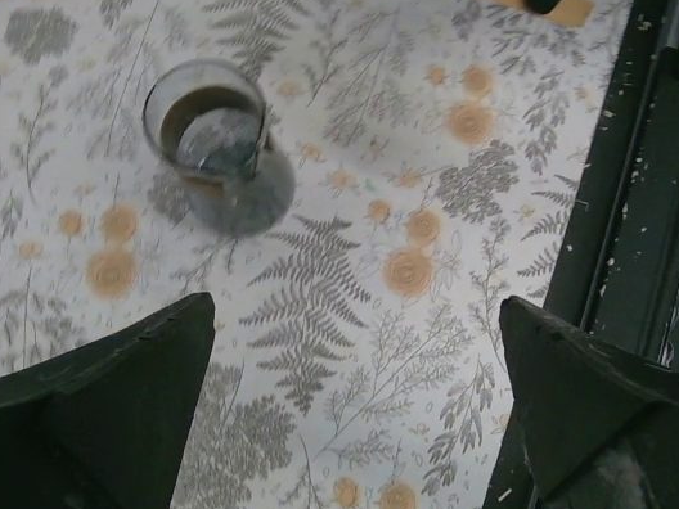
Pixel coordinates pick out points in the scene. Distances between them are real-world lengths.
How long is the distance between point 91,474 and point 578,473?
0.09 metres

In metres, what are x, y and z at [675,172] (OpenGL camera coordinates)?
(0.301, 0.073, -0.431)

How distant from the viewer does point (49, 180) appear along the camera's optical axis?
421 mm

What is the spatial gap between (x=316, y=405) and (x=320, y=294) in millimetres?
85

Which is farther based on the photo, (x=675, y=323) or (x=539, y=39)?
(x=539, y=39)

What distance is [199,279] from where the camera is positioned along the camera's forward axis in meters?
0.41

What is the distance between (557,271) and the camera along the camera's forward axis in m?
0.42

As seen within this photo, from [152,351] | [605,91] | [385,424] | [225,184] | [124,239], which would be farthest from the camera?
[605,91]

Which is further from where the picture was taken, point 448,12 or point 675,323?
point 448,12

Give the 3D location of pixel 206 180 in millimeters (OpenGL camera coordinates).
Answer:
(-82, 46, -312)

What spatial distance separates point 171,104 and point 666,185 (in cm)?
41.3

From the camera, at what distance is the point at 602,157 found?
0.44m

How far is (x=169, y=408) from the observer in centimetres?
11.8

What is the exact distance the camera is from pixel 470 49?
0.45m

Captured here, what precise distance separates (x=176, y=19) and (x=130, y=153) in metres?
0.13

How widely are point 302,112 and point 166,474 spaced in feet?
1.20

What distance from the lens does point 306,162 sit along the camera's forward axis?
42.8 cm

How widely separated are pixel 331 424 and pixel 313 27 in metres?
0.34

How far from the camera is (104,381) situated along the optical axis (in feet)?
0.29

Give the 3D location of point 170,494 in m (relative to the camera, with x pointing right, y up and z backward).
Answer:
(-0.040, -0.057, -0.122)

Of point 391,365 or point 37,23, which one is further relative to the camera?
point 37,23

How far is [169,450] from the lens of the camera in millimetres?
119

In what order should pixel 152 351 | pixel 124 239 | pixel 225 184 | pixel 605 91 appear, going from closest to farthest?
pixel 152 351 < pixel 225 184 < pixel 124 239 < pixel 605 91
